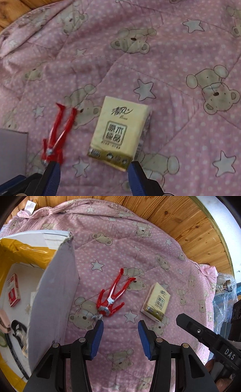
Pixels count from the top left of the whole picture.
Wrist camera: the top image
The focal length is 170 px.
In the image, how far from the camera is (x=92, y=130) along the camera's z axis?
8.35 inches

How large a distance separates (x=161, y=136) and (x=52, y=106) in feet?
0.568

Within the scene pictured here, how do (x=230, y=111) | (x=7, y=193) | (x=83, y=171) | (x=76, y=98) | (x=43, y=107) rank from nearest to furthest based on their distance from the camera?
1. (x=7, y=193)
2. (x=230, y=111)
3. (x=83, y=171)
4. (x=76, y=98)
5. (x=43, y=107)

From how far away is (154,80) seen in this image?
0.203 meters

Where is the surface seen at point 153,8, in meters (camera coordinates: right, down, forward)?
(0.054, -0.136, 0.226)

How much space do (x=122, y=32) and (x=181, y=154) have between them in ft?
0.598

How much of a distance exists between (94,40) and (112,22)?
4.0cm

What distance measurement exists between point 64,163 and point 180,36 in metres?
0.236

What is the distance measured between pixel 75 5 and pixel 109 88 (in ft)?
0.522

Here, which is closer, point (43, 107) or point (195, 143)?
point (195, 143)

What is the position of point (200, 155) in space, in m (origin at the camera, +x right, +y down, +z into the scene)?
(0.090, 0.058, 0.161)

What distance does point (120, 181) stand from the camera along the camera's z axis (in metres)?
0.181

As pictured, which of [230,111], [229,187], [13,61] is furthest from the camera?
[13,61]

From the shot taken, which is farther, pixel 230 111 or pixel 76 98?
pixel 76 98

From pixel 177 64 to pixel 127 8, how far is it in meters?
0.113

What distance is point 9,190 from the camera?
4.31 inches

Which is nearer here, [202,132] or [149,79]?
[202,132]

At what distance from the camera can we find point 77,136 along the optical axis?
0.219 metres

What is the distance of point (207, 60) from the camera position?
188 millimetres

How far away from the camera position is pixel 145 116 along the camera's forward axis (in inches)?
6.91

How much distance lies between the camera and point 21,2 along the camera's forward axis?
248 millimetres

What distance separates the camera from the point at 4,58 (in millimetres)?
337

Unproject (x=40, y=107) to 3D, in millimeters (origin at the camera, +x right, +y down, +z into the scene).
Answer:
(-134, 13, 262)
